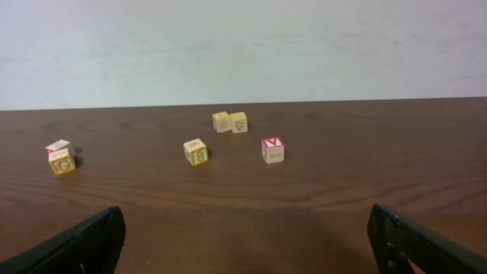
Counting pixel columns from the left edge, does the red-letter cube at (272, 149) sit in a lower-numbered column than the single pale cube at (196, 152)?
Answer:
no
The arm sets a ruler down so it separates the red-letter cube at (272, 149) from the single pale cube at (196, 152). Which side of the ruler is the red-letter cube at (272, 149) on in the image, left or right?
Answer:
right
